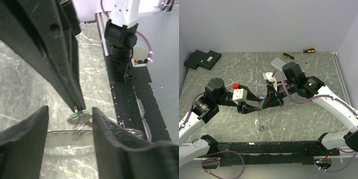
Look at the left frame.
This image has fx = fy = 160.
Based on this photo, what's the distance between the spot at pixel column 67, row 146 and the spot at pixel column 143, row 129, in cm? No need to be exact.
20 centimeters

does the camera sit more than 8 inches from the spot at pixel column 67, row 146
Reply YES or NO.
YES

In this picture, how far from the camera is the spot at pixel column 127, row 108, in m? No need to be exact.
0.46 meters

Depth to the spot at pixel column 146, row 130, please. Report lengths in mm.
426 millimeters

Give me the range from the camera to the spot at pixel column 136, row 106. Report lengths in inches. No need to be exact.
18 inches

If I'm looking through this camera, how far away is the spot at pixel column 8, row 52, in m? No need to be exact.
0.62 meters

